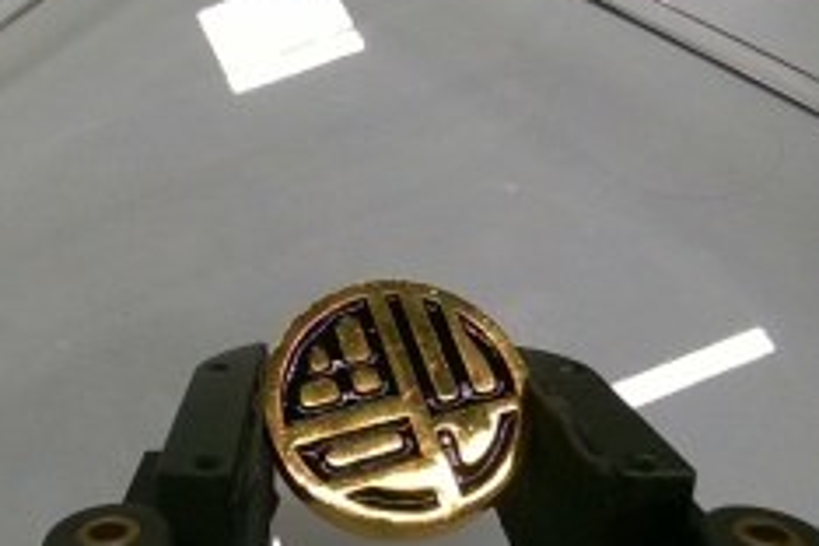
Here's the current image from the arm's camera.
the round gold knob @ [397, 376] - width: 2.8 centimeters
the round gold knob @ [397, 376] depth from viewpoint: 8.3 centimeters
